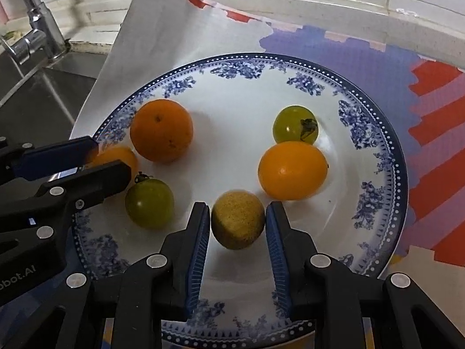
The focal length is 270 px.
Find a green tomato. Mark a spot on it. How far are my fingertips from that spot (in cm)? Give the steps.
Where the fingertips would meet: at (239, 211), depth ≈ 12.9 cm
Green tomato: at (295, 124), depth ≈ 15.6 cm
Forward = object depth - fingertip depth = 15.6 - 12.9 = 2.7 cm
Right of the fingertips ≈ 3.3 cm
Down from the fingertips ≈ -4.3 cm
Straight-line distance = sqrt(forward^2 + right^2 + down^2) = sqrt(2.7^2 + 3.3^2 + (-4.3)^2) = 6.1 cm
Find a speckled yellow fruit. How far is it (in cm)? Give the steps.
Position in the image: (238, 219)
Edge pixels: (238, 190), (238, 250)
Apparent size = 250 - 190 = 60 px
Real size ≈ 2.7 cm
Distance from the camera = focal length * real size / apparent size = 270 * 2.7 / 60 = 12.2 cm
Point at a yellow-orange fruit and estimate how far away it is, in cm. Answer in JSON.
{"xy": [292, 171], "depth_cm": 13.4}
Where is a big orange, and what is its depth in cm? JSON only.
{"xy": [161, 130], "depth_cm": 16.0}
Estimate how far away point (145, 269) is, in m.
0.07
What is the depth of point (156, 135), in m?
0.16
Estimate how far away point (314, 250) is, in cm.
8.6
